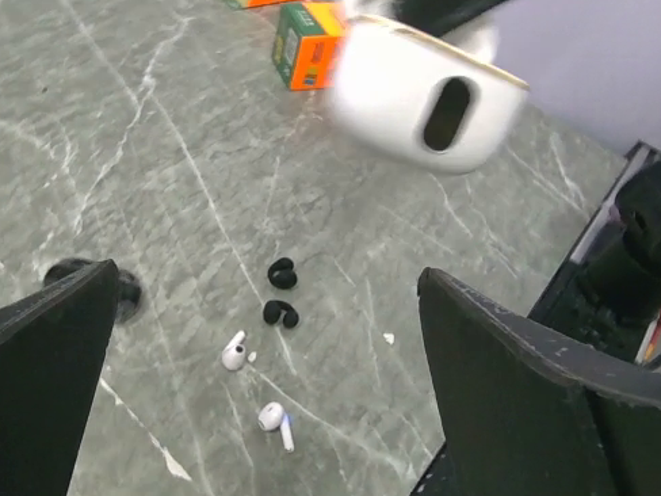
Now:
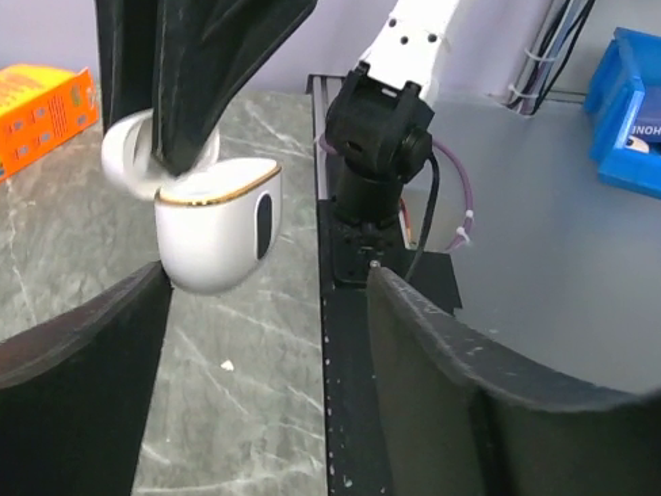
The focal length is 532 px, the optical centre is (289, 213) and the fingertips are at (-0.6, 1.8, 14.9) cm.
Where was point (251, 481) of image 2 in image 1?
[347, 439]
